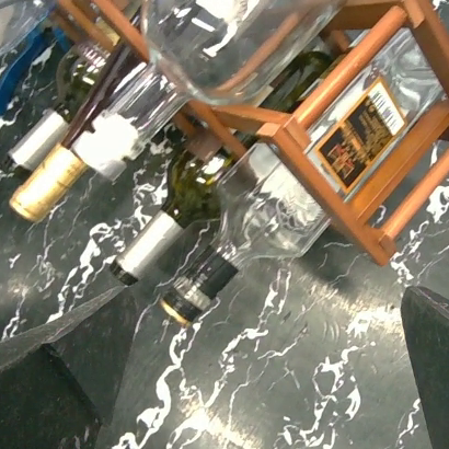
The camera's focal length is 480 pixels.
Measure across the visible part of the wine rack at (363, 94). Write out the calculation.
True size ≈ 13.2 cm
Edges: (295, 175), (435, 9)
Apparent size = sqrt((435 - 295)^2 + (175 - 9)^2) = 217 px
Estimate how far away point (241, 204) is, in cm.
32.6
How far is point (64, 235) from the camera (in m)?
0.512
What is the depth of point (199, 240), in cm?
49.9
